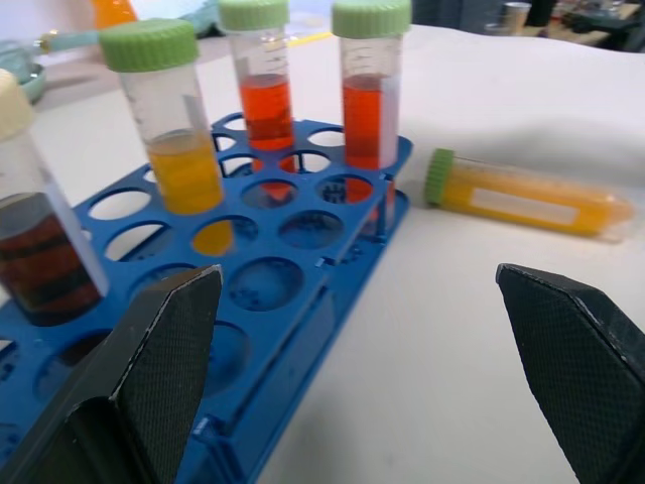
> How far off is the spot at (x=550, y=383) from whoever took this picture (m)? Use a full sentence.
The spot at (x=550, y=383) lies at roughly 0.079 m from the camera.
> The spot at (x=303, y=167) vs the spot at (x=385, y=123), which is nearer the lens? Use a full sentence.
Of the two, the spot at (x=303, y=167) and the spot at (x=385, y=123), the one nearest the camera is the spot at (x=385, y=123).
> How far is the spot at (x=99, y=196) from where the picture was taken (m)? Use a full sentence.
The estimated depth of the spot at (x=99, y=196) from the camera is 0.199 m.
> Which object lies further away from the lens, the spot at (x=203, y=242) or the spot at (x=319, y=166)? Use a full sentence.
Comparing the spot at (x=203, y=242) with the spot at (x=319, y=166), the object at greater depth is the spot at (x=319, y=166).
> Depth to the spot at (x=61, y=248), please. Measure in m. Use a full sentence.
The spot at (x=61, y=248) sits 0.126 m from the camera.
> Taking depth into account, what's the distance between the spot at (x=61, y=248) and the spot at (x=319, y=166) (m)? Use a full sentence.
As the crow flies, the spot at (x=61, y=248) to the spot at (x=319, y=166) is 0.151 m.
